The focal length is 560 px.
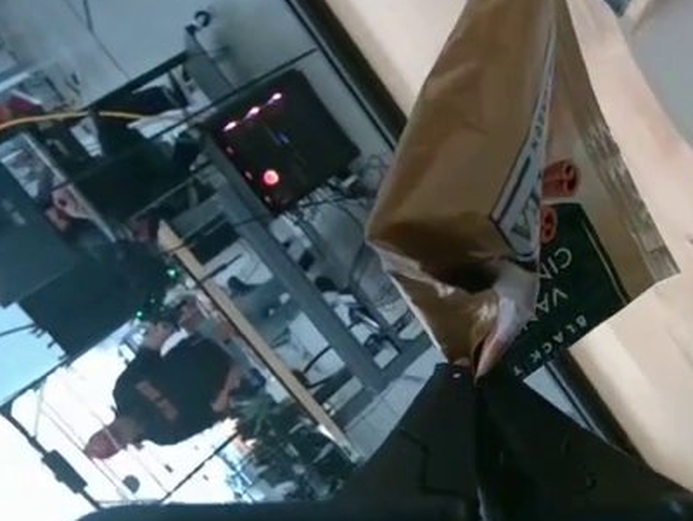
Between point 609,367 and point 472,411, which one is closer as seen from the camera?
point 472,411

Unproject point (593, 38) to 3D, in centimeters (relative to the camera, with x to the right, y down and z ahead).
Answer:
(11.5, -10.3, 25.1)

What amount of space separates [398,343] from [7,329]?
194.1 cm

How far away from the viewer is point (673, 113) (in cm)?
23.9

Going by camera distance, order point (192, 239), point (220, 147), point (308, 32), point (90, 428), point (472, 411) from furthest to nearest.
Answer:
point (90, 428), point (192, 239), point (220, 147), point (308, 32), point (472, 411)

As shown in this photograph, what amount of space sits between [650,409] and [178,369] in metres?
2.67

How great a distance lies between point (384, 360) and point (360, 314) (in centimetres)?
27.0

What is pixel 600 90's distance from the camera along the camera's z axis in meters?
0.27

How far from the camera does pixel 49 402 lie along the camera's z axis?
2.89 m

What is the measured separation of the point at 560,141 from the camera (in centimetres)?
9.5

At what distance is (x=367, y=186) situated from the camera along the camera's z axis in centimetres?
251.3

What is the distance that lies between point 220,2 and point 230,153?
723 millimetres

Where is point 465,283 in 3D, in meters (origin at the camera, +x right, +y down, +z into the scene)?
(0.020, 0.004, 0.091)

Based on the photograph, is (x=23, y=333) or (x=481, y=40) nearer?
(x=481, y=40)

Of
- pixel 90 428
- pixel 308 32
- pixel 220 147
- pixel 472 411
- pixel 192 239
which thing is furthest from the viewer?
pixel 90 428

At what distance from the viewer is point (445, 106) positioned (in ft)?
0.28

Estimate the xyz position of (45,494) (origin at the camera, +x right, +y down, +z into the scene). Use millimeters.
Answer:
(-1491, 1169, 2930)

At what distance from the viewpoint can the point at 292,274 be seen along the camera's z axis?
2.60m

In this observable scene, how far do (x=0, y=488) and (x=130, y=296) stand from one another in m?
1.19

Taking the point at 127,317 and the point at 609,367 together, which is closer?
the point at 609,367

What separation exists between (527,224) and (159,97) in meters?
3.12

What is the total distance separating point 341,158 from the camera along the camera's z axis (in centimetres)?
241.0

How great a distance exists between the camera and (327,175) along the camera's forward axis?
2.39 meters
